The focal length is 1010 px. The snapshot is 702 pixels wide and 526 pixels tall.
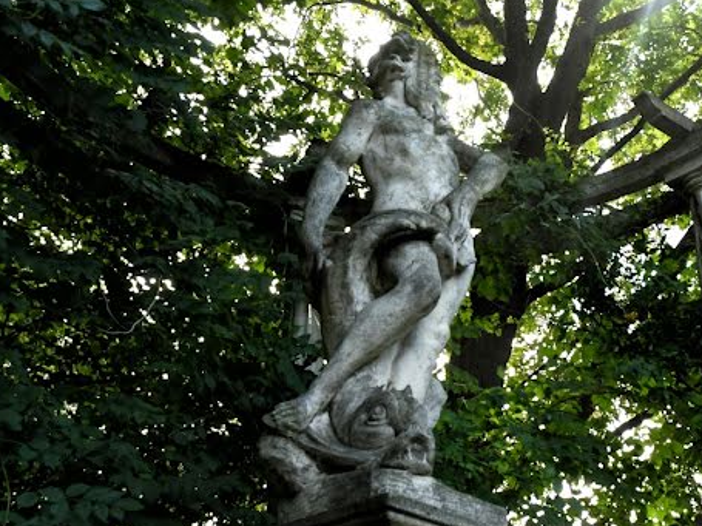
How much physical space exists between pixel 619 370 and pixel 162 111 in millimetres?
3123

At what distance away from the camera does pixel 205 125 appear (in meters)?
6.39

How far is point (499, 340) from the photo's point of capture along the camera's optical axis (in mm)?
8998

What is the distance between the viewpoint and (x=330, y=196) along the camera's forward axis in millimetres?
3992

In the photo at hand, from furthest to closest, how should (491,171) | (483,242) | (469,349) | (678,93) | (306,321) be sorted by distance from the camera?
(678,93) > (469,349) > (483,242) > (306,321) > (491,171)

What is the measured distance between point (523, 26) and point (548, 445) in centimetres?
456

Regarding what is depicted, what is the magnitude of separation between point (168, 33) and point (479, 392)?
12.7 feet

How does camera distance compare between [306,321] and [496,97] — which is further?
[496,97]

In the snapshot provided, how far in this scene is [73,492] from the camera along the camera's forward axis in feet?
12.7

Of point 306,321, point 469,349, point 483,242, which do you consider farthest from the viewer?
point 469,349

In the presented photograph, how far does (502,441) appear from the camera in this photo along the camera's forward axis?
24.5ft

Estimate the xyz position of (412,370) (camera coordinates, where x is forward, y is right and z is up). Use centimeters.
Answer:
(372, 23, -40)

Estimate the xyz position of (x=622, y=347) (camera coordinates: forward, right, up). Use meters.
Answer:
(6.50, 1.80, -0.56)

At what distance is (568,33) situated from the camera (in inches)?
420

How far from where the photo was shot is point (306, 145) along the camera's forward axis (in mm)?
6822

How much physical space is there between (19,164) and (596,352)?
4.15 metres

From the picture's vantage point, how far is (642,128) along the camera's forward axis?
35.2 ft

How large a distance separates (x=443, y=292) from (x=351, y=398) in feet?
2.03

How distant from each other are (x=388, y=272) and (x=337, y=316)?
0.25m

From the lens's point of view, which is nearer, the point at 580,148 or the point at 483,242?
the point at 483,242

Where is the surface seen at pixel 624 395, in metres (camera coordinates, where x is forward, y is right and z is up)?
(7.44, 2.07, -1.01)

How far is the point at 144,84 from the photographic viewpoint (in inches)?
188

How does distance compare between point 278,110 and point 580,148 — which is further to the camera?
point 580,148
